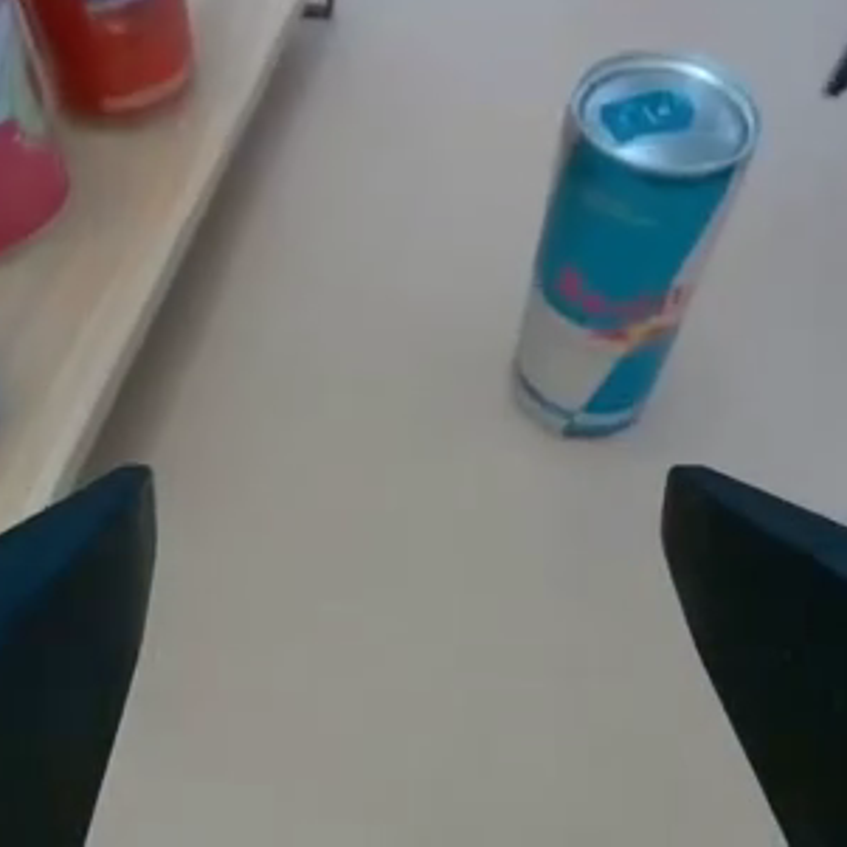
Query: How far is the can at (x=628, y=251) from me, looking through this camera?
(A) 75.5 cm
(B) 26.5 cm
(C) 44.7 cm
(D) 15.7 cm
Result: (B) 26.5 cm
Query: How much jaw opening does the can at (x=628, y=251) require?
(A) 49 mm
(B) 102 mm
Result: (A) 49 mm
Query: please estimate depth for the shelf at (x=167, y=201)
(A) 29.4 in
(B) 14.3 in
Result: (B) 14.3 in
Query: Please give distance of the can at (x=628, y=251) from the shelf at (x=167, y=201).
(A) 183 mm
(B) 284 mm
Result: (A) 183 mm
